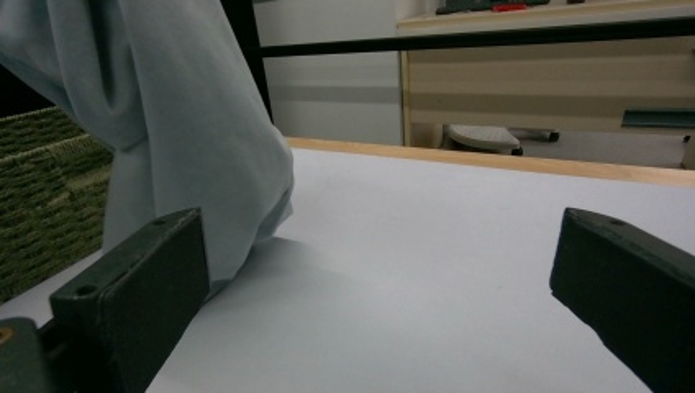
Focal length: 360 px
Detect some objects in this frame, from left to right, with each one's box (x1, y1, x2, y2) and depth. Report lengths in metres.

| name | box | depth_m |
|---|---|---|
| light blue cloth | [0, 0, 293, 280] | 0.211 |
| green woven basket | [0, 108, 111, 305] | 0.345 |

